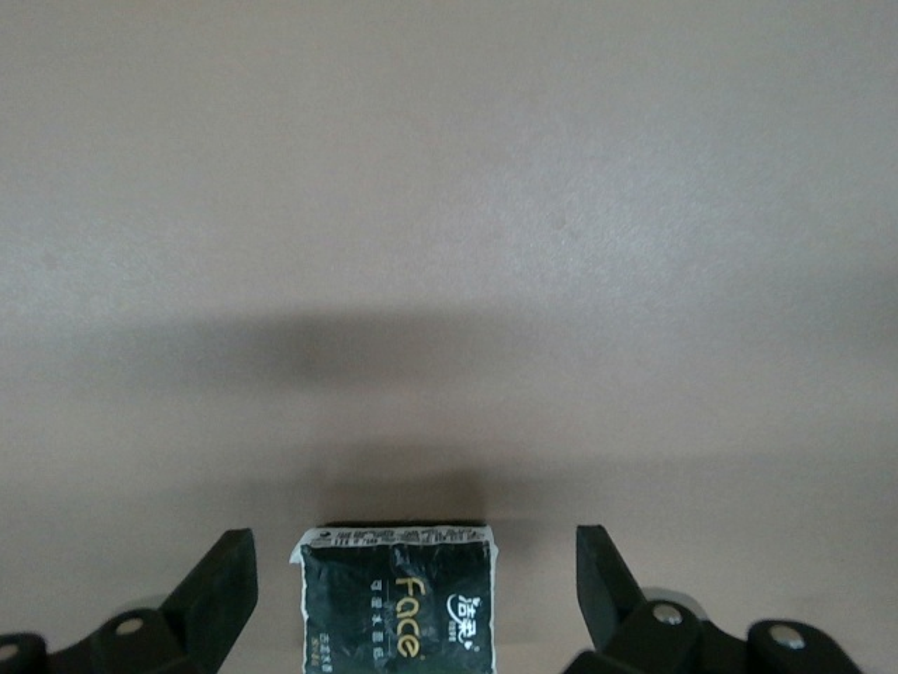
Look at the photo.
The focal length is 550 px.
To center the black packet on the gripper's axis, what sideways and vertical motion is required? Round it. I'd say 0.01 meters to the left and 0.03 meters down.
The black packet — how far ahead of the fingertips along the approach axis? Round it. It's 0.02 meters.
